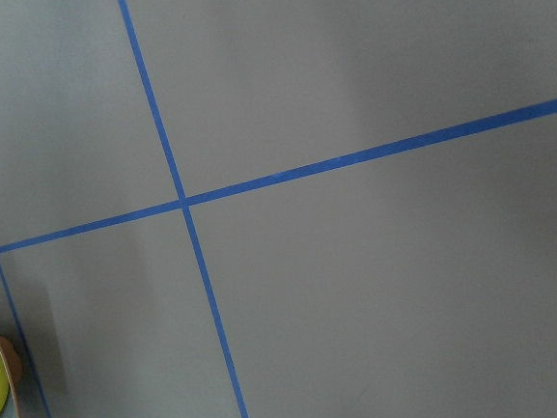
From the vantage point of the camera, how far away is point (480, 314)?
39.2 cm

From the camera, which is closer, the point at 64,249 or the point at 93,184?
the point at 93,184

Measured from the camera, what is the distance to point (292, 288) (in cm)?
46.9

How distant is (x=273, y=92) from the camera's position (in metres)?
0.433

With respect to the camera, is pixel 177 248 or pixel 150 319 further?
pixel 150 319

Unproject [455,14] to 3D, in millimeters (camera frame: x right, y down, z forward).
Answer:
(139, -153, 352)

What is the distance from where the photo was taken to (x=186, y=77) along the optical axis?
473mm

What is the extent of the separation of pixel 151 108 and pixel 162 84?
32 mm

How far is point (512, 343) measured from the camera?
15.17 inches

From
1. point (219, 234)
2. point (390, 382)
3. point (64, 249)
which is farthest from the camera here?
point (64, 249)

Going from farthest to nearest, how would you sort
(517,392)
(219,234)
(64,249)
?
1. (64,249)
2. (219,234)
3. (517,392)

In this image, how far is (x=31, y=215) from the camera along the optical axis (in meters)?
0.639

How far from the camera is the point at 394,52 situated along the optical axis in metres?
0.378

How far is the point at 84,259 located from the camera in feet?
1.992

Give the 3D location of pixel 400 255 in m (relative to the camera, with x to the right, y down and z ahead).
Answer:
(0.112, 0.043, 0.412)

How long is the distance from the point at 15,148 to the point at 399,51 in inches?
21.04

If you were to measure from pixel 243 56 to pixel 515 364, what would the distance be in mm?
375

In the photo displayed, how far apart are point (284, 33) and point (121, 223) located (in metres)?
0.311

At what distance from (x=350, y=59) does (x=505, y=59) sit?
122 millimetres

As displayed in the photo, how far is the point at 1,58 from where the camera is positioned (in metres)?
0.596

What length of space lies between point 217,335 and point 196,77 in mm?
296

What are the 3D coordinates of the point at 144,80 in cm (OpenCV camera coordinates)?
(-15.1, -14.4, 49.8)

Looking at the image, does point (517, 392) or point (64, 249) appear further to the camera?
point (64, 249)
